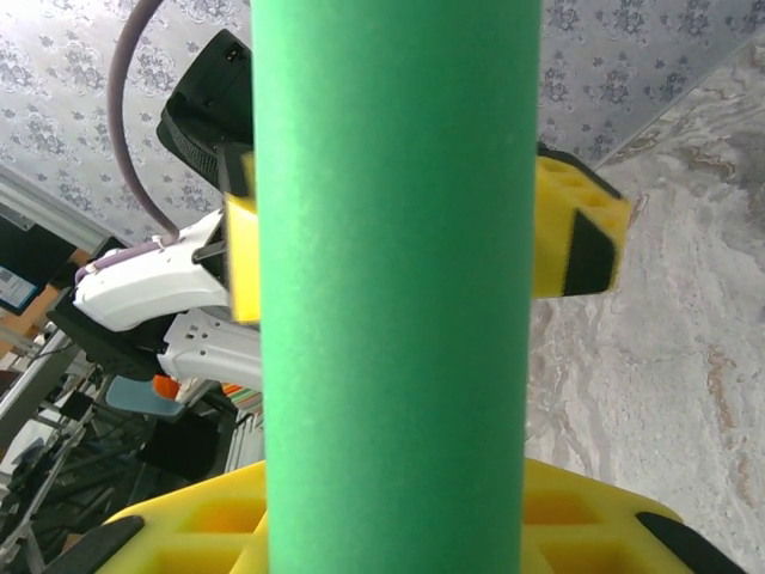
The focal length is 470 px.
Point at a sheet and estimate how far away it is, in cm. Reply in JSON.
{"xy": [395, 299], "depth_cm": 4.4}
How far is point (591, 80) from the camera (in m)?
0.625
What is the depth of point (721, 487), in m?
0.323
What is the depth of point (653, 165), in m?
0.544
